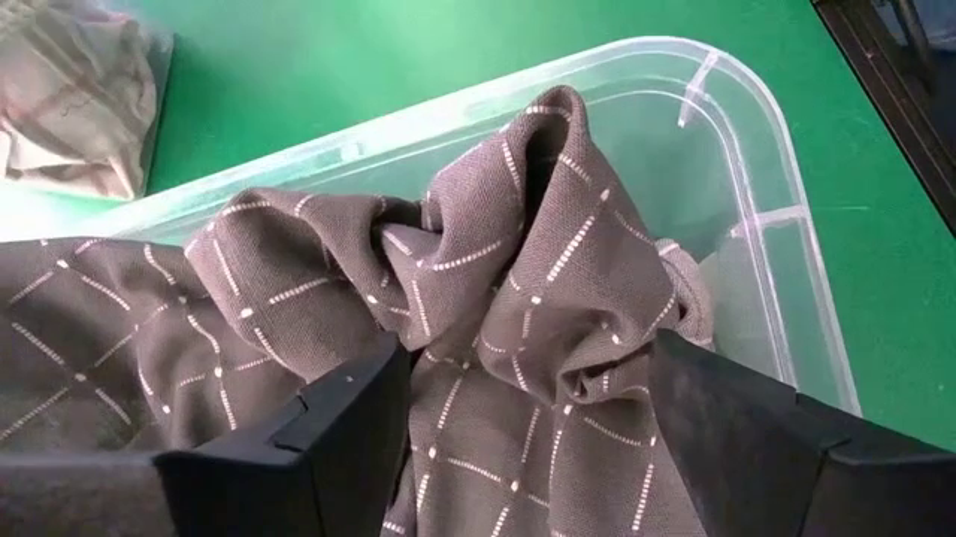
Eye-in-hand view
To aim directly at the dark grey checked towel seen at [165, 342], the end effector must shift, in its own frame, down.
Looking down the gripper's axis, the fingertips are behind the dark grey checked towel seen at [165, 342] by 0.063 m.
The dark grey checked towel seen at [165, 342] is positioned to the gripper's left.
